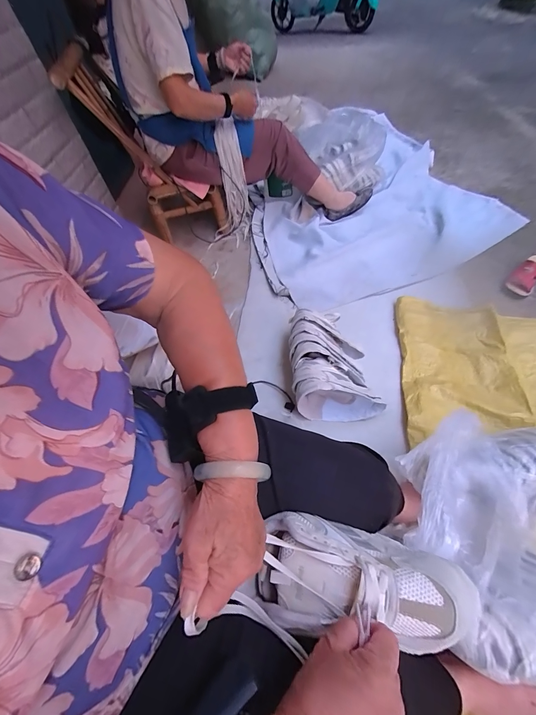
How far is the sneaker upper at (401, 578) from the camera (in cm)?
31.5
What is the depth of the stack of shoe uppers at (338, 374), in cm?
85.5
